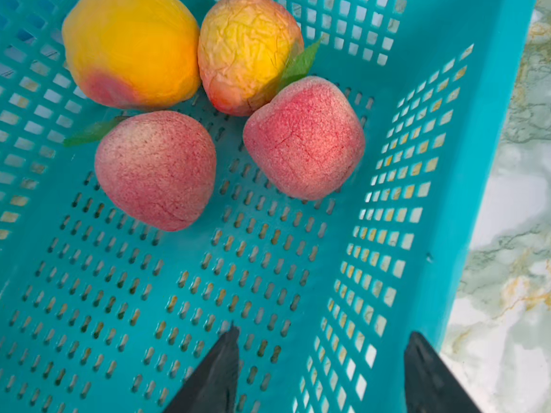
Query: Would a gripper entering from the right border of the photo reach the basket at [485, 48] sooner than one entering from the left border?
Result: yes
Query: If the pink peach were slid straight up to the top edge of the photo, would it still be in the right half?
Result: no
